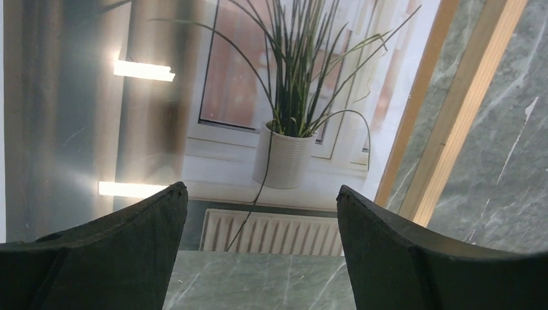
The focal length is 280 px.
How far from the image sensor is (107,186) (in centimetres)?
20.0

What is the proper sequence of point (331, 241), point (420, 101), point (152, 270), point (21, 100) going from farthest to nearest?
1. point (331, 241)
2. point (420, 101)
3. point (21, 100)
4. point (152, 270)

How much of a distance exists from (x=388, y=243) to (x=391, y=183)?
0.19m

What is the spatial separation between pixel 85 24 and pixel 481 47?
0.978ft

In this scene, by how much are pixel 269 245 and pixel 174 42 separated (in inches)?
7.01

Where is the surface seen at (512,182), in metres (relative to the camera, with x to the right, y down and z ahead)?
(0.274, 0.029, 0.315)

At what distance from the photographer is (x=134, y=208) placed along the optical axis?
0.10 meters

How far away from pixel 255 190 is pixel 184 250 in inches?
3.05

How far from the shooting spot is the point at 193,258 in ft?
0.78

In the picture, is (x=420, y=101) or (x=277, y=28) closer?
(x=277, y=28)

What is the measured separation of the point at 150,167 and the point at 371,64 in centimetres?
18.8

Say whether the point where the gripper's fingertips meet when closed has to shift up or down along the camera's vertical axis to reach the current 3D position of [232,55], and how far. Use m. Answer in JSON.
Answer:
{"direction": "up", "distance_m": 0.087}

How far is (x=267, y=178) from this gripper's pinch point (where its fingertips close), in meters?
0.08

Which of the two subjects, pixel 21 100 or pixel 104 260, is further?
pixel 21 100

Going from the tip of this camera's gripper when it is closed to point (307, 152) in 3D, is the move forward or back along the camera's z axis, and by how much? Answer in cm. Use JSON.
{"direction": "forward", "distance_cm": 8.0}

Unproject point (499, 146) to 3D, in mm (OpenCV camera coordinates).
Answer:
(239, -10, 292)

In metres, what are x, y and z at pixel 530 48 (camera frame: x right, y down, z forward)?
(0.245, -0.104, 0.264)

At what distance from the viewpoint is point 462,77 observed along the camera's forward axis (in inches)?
9.62

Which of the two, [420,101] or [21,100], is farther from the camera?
[420,101]

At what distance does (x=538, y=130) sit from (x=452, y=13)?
18.1cm

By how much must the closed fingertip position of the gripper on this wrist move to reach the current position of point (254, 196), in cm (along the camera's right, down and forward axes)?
(-0.9, 1.5, 8.1)

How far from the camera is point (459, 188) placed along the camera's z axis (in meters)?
0.29

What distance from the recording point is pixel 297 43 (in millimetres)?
202

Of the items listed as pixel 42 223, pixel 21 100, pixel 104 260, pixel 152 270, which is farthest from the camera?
pixel 42 223

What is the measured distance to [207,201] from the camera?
8.70 inches

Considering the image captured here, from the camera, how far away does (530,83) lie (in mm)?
277

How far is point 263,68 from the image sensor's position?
20.1 centimetres
